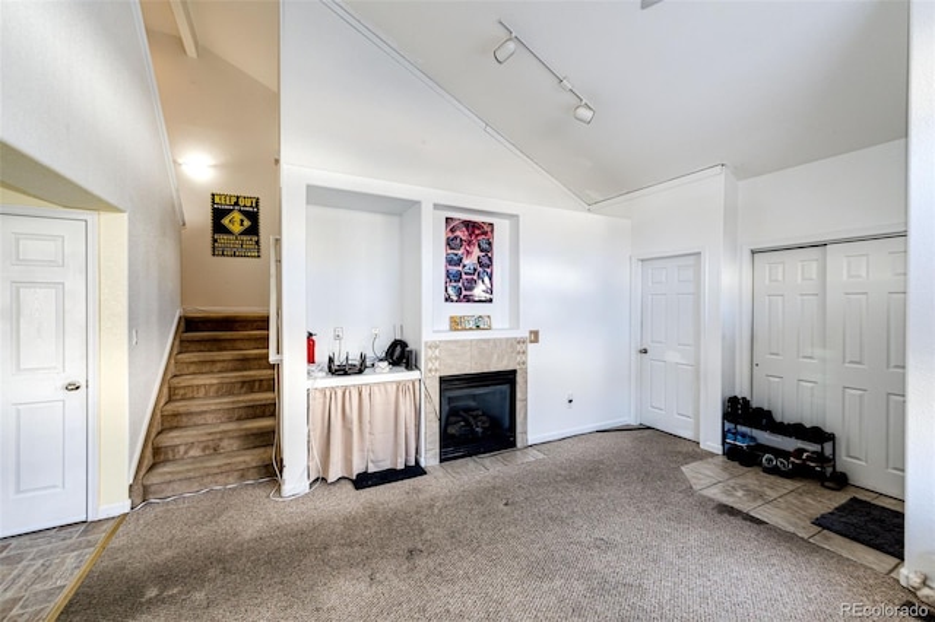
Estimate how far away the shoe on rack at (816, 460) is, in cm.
327.7
